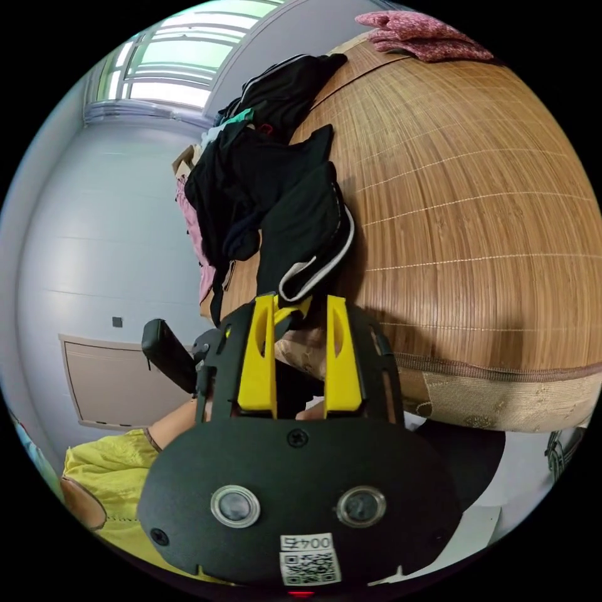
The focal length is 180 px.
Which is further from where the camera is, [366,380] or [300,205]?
[300,205]

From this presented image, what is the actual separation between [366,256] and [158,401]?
1920mm

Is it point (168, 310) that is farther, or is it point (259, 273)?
point (168, 310)

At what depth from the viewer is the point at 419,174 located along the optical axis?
0.440ft

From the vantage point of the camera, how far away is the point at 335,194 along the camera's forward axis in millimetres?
179

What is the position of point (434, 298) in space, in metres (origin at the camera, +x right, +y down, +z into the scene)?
(0.119, -0.005, 0.127)

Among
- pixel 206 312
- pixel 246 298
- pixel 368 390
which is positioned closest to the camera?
pixel 368 390

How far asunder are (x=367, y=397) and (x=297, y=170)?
40.3 centimetres

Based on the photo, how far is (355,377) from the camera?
0.07m

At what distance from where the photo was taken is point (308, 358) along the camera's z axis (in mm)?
247

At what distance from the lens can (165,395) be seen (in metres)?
1.18

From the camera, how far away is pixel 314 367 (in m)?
0.24

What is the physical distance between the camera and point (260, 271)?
341mm

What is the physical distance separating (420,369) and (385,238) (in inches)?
5.43

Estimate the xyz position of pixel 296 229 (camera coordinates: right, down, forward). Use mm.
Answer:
(-5, -108, 241)

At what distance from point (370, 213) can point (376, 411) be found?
208mm

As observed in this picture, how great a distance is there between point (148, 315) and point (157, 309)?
9.3cm

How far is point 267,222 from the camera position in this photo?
1.032 feet

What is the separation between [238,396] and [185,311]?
5.403 ft

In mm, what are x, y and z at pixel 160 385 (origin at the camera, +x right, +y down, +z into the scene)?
(-1246, 725, 1165)

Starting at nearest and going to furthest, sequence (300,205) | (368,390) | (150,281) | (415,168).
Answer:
1. (368,390)
2. (415,168)
3. (300,205)
4. (150,281)

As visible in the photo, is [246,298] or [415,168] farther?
[246,298]

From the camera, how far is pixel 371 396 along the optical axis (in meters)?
0.06
